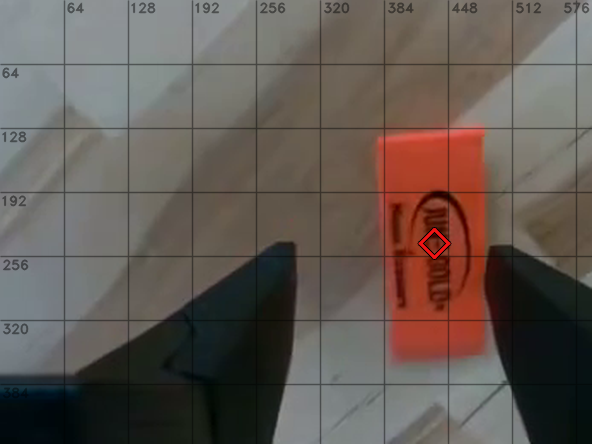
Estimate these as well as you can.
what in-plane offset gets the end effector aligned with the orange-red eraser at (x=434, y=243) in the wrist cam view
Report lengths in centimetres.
Right 0.6 centimeters, up 0.6 centimeters
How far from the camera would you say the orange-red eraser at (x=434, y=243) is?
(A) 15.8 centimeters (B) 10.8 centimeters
(B)
